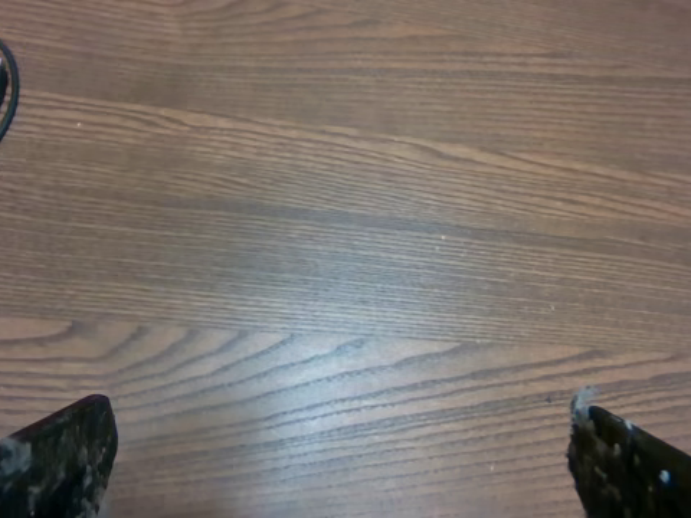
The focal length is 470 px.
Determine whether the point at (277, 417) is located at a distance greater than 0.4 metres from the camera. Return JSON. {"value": false}
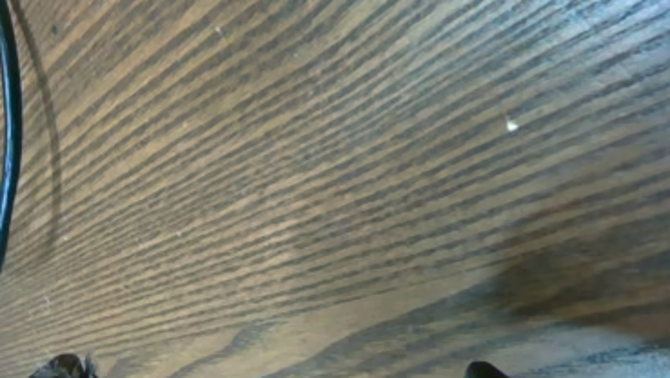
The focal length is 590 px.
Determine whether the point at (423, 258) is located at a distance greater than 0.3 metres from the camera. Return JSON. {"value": false}
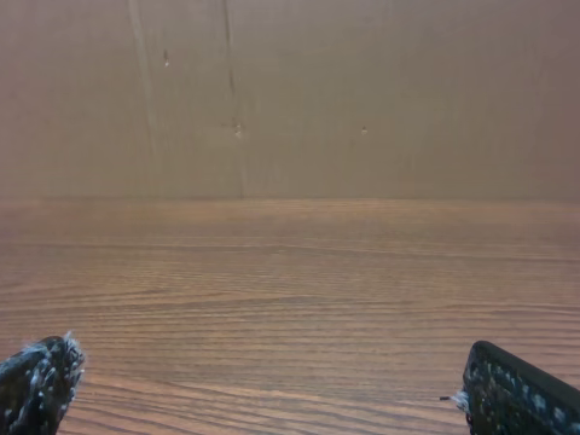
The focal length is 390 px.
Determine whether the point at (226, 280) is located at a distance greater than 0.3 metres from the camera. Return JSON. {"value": true}
